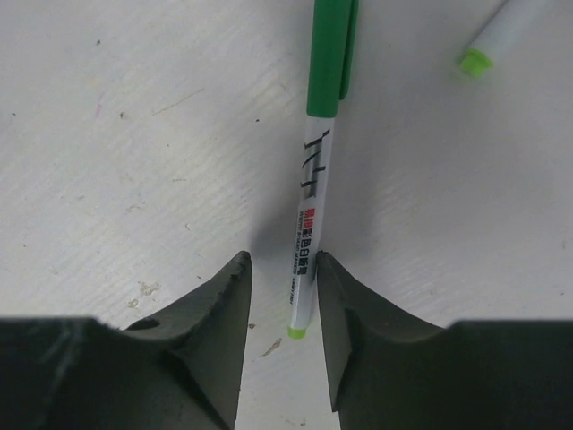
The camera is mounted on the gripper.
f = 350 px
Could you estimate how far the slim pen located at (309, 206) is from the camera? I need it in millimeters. ~134 millimeters
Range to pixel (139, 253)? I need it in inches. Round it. ~6 inches
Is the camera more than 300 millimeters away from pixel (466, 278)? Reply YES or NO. NO
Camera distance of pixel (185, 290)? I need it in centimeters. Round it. ~17 centimeters
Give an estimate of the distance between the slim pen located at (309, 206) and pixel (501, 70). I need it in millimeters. ~81 millimeters
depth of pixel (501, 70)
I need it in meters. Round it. ~0.12 meters
